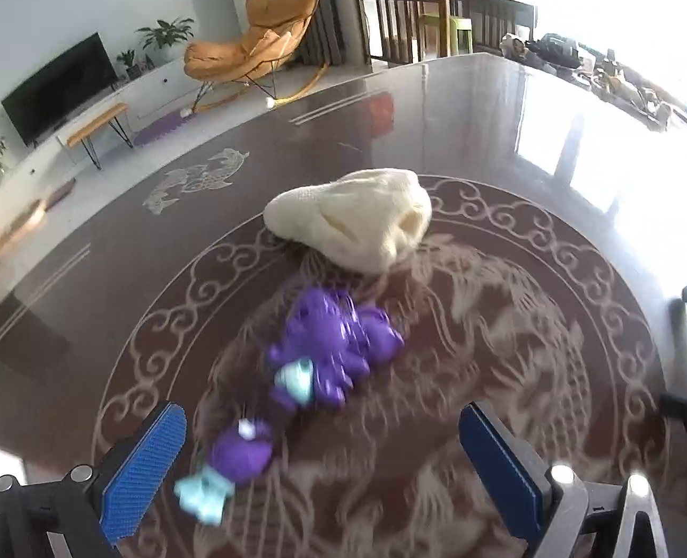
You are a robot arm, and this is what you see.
Depth reading at pixel <536, 312>, in meters? 0.149 m
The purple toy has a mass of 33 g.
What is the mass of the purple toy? The purple toy has a mass of 33 g.
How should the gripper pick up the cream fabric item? It should close gently around a thick fold of the fabric and lift it slowly.
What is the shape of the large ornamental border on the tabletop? Circular
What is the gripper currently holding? Nothing
